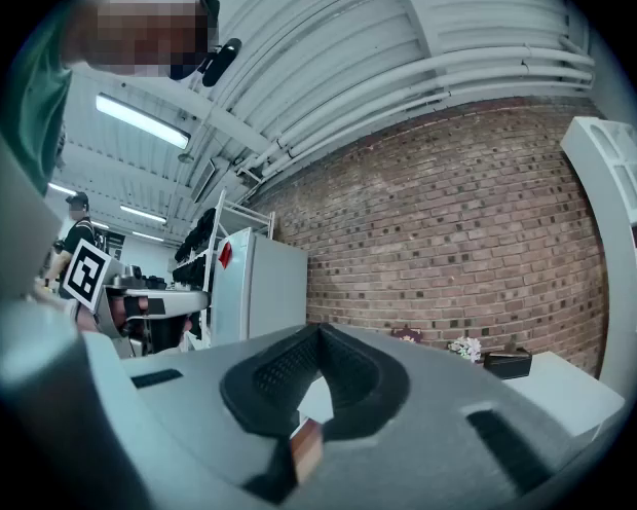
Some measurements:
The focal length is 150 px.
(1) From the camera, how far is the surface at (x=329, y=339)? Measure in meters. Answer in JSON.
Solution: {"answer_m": 0.095}
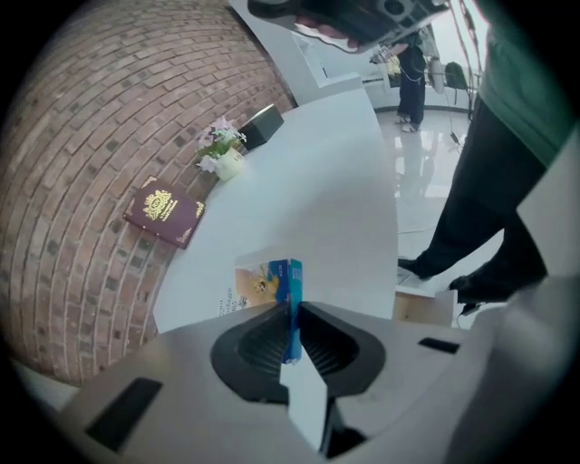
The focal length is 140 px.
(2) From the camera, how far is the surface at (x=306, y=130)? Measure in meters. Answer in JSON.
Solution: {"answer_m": 0.382}
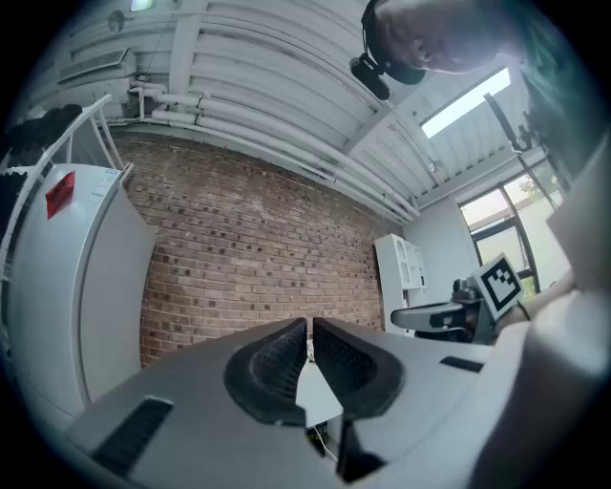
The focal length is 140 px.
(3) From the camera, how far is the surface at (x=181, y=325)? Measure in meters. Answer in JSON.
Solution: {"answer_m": 0.632}
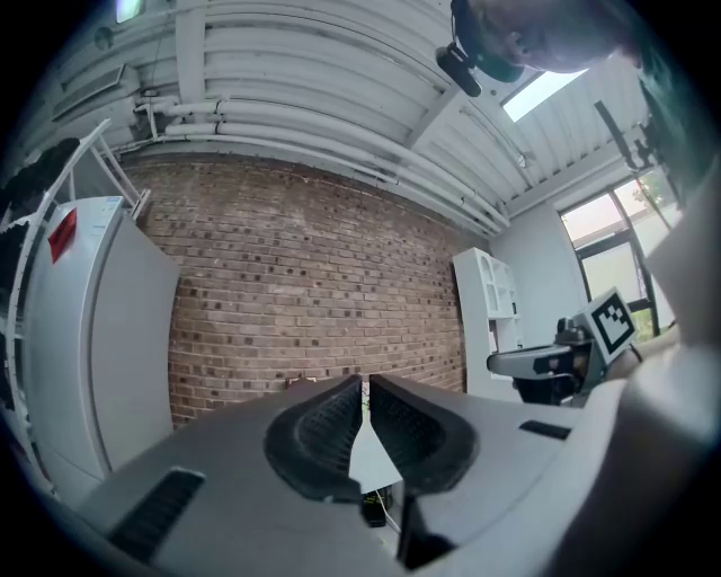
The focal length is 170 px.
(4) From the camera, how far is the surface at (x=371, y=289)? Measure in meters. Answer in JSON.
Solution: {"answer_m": 1.164}
